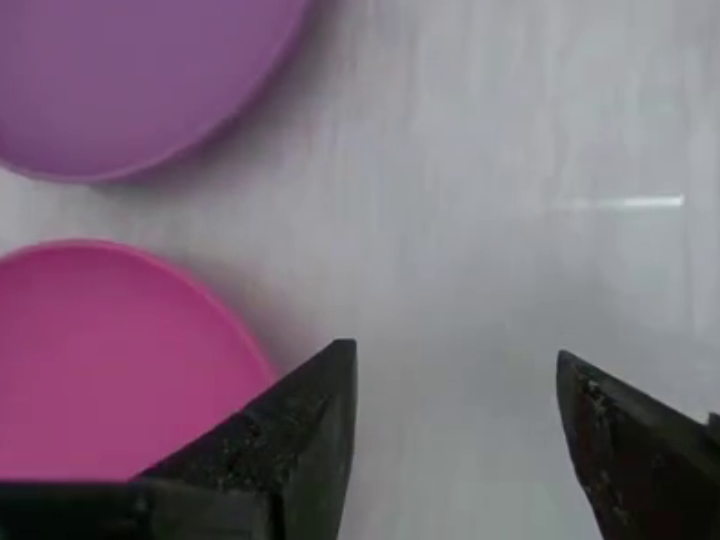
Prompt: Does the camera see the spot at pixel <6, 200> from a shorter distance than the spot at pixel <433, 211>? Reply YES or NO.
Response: NO

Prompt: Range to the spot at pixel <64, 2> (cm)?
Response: 26.7 centimeters

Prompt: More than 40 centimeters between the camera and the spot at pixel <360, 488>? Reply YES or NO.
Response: NO

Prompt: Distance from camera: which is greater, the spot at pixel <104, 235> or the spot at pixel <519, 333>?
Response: the spot at pixel <104, 235>

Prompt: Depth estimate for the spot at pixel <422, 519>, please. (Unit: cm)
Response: 21.1 centimeters

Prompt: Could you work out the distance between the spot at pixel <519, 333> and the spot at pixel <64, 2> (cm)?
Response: 24.4 centimeters

